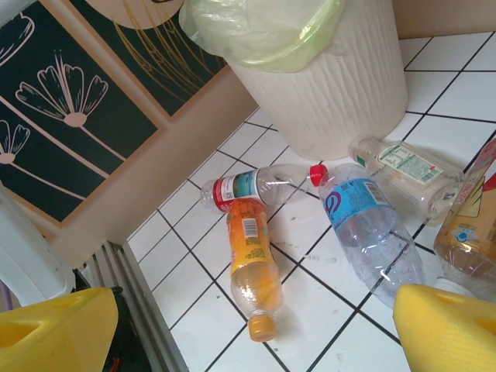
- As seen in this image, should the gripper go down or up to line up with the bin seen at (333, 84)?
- up
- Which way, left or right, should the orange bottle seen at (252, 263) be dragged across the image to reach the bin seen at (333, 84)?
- right
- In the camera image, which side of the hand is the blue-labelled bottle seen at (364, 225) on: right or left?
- right
